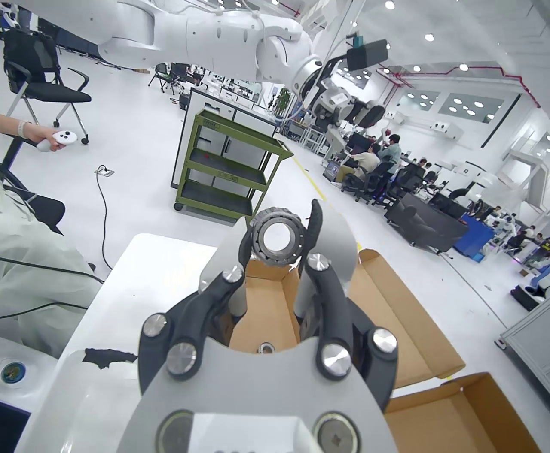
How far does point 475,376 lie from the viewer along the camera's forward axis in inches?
10.16

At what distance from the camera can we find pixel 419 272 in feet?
7.604

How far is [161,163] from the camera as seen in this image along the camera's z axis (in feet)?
6.913

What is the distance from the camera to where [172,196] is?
5.662ft

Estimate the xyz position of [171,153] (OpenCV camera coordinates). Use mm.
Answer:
(-1139, -756, 2374)

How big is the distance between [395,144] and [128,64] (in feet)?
13.399

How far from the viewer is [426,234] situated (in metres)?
2.683

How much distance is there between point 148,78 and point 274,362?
693.8 centimetres

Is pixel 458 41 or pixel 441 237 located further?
pixel 458 41

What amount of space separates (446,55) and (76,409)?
7.204 metres

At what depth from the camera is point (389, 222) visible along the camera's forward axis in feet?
10.812

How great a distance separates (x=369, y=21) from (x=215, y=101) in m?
5.614

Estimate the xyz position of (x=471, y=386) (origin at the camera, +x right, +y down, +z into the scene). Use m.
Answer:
(0.301, 0.250, 0.264)

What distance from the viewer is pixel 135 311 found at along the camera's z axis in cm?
39.8

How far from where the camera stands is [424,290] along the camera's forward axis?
203.9 centimetres

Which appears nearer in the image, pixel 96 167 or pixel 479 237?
pixel 96 167

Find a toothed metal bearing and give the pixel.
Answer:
[278, 236]

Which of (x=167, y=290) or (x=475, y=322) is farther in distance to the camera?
(x=475, y=322)
